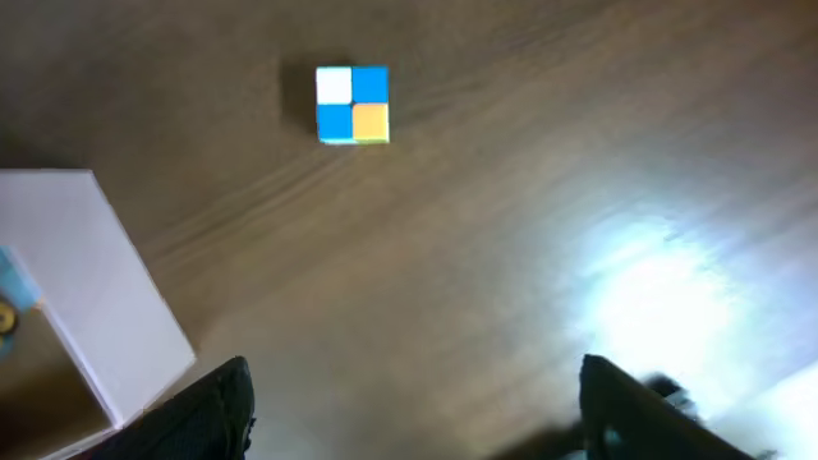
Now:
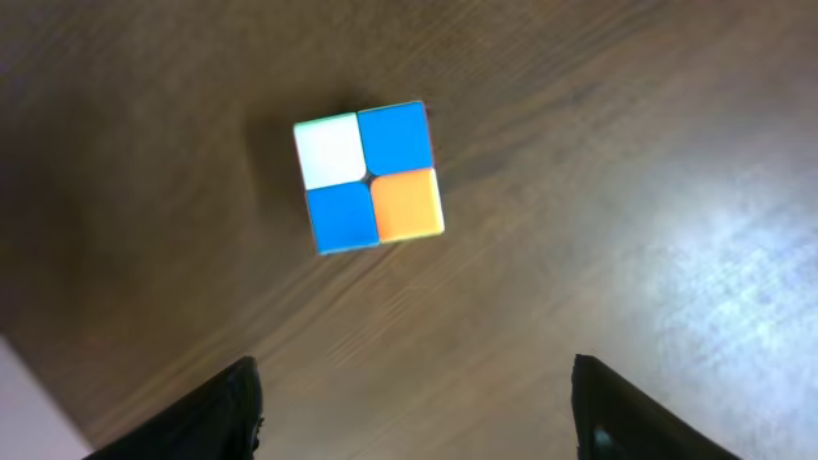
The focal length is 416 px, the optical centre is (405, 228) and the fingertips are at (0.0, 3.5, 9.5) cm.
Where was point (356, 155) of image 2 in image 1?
[348, 90]
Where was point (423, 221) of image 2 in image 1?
[377, 131]
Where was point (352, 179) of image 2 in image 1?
[343, 103]
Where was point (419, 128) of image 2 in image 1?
[383, 81]
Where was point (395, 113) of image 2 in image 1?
[372, 70]
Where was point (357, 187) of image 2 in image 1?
[345, 107]
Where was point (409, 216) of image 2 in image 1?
[370, 127]
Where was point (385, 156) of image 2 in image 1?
[362, 93]
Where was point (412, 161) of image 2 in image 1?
[376, 98]
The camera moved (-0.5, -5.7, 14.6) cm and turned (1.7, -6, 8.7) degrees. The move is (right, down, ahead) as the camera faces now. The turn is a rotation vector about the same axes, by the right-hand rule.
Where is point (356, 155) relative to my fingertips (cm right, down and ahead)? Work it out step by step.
Same point in image 1: (348, 90)
Lens distortion: small
Corrected for the turn = (348, 90) rotated by (-1.7, 6, -8.7) degrees = (373, 112)
Parallax in y = 112 - 155 = -43 px
Pixels from centre = 112 - 228 = -116 px
Depth = (focal length × move down - pixels from centre × move ahead) / parallax = (416 × (-5.7) - (-116) × 14.6) / (-43) = (-2371.2 - (-1693.6)) / (-43) = -677.6 / (-43) = 15.8 cm
Right of the camera = (x - centre x) × depth / focal length = (356 - 405) × 15.8 / 416 = -1.9 cm
Down from the camera = (y - centre y) × depth / focal length = (155 - 228) × 15.8 / 416 = -2.8 cm
Offset = (right, down, depth) - fingertips = (-1.9, -2.8, 15.8) - (0.0, 3.5, 9.5) = (-1.9, -6.3, 6.3) cm
Would the fingertips close on that exact spot? no
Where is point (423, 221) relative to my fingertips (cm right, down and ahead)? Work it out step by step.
Same point in image 1: (377, 131)
Lens distortion: small
Corrected for the turn = (377, 131) rotated by (-1.7, 6, -8.7) degrees = (407, 146)
Parallax in y = 146 - 221 = -75 px
Pixels from centre = 146 - 228 = -82 px
Depth = (focal length × move down - pixels from centre × move ahead) / parallax = (416 × (-5.7) - (-82) × 14.6) / (-75) = (-2371.2 - (-1197.2)) / (-75) = -1174 / (-75) = 15.7 cm
Right of the camera = (x - centre x) × depth / focal length = (423 - 405) × 15.7 / 416 = 0.7 cm
Down from the camera = (y - centre y) × depth / focal length = (221 - 228) × 15.7 / 416 = -0.3 cm
Offset = (right, down, depth) - fingertips = (0.7, -0.3, 15.7) - (0.0, 3.5, 9.5) = (0.7, -3.8, 6.2) cm
Would the fingertips close on that exact spot? no
